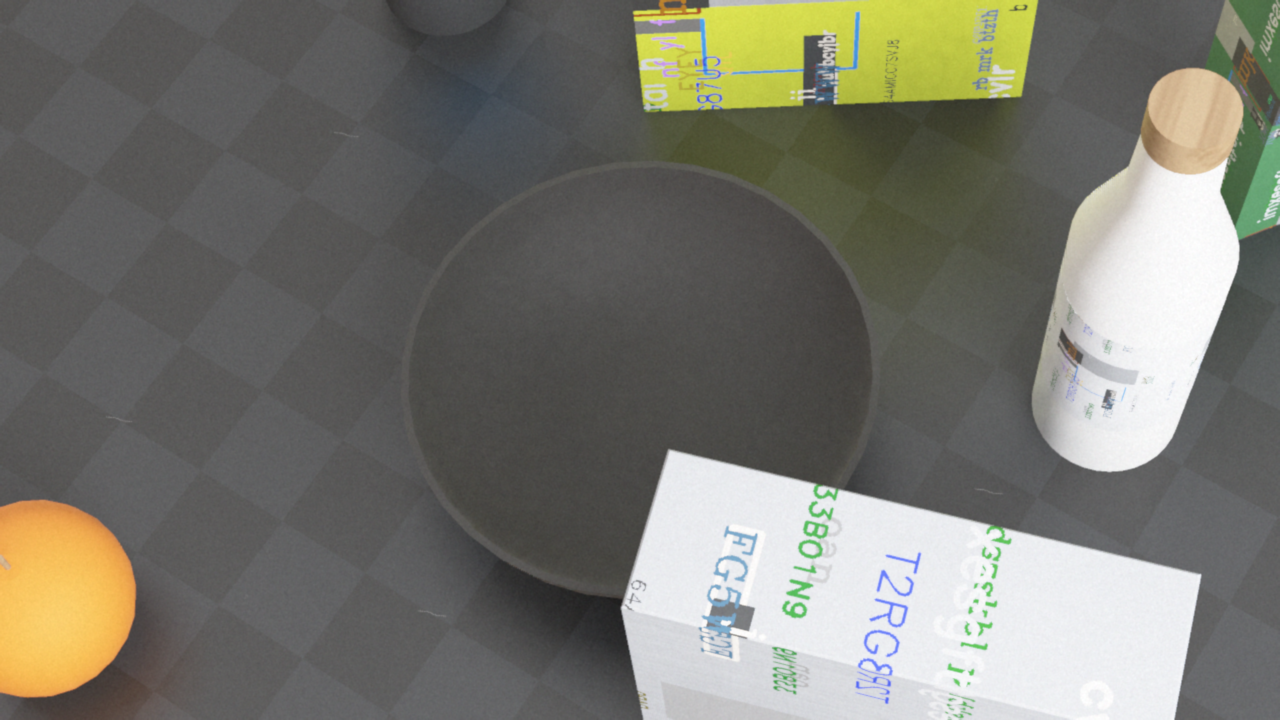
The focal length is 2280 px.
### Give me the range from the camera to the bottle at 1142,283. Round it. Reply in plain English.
In this image, the depth of the bottle at 1142,283 is roughly 31 in.

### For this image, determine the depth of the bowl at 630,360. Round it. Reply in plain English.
Seen from the camera, the bowl at 630,360 lies at a depth of 38 in.

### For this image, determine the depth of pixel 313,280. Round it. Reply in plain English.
The estimated depth of pixel 313,280 from the camera is 39 in.

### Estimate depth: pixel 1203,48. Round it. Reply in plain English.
The distance between the camera and pixel 1203,48 comes out to 40 in.

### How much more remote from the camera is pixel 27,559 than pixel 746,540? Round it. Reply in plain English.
With pixel 746,540 set to zero depth, pixel 27,559 sits at 6 in.

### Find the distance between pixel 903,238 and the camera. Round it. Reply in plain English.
The distance between the lens and pixel 903,238 is 38 in.

